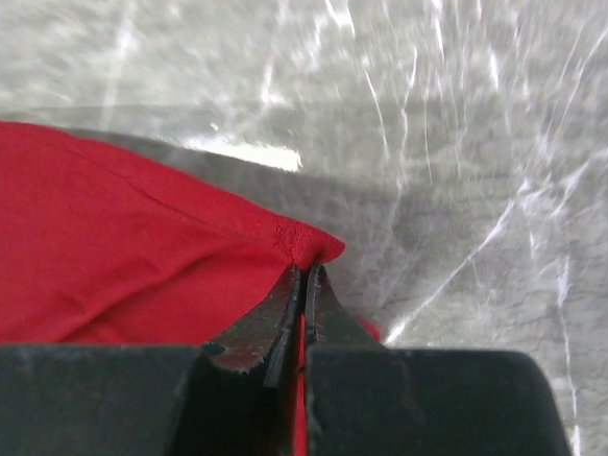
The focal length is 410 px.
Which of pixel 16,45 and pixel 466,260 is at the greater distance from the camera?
pixel 16,45
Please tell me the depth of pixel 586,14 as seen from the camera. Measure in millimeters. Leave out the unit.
224
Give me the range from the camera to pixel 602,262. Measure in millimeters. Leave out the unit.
237
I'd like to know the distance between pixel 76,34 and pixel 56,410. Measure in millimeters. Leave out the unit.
355
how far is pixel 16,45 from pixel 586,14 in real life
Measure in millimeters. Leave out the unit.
400
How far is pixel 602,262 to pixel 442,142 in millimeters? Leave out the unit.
120
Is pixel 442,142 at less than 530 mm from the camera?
Yep.
